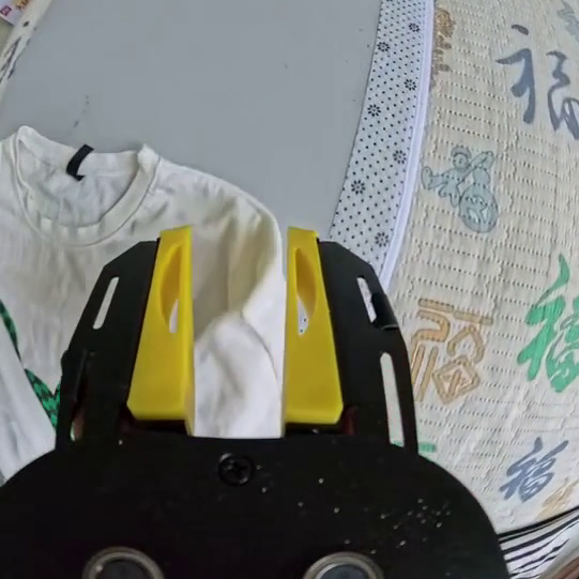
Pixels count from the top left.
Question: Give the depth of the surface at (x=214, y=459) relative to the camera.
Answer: Approximately 2.0 in.

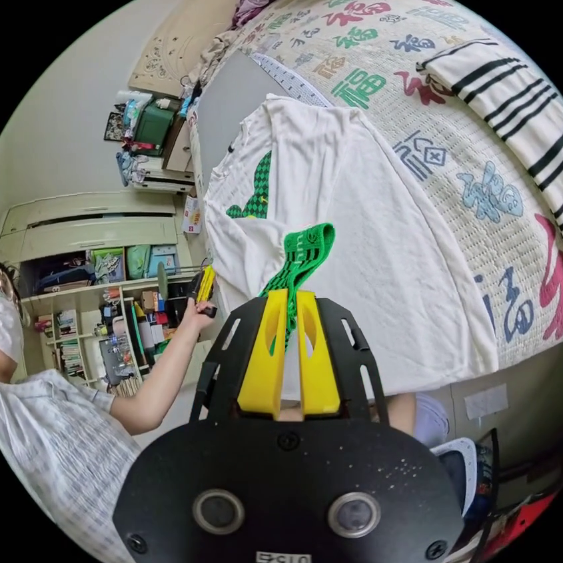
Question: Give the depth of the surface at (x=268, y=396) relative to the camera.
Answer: Approximately 2.3 in.

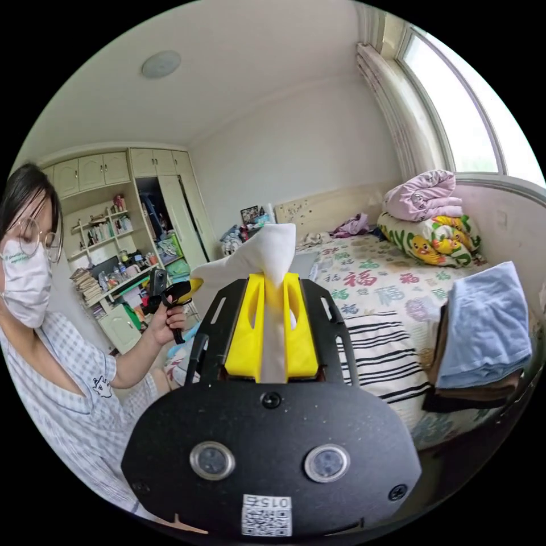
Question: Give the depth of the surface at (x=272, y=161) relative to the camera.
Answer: Approximately 87.5 in.

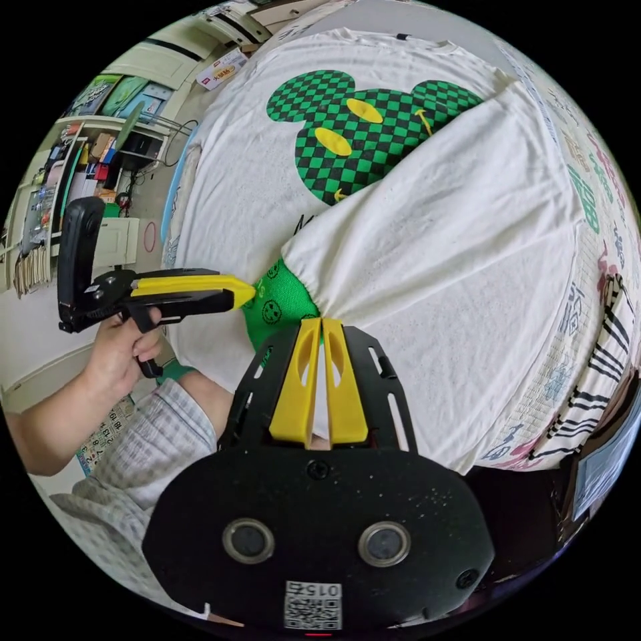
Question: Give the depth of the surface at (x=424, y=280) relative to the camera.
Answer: Approximately 6.5 in.

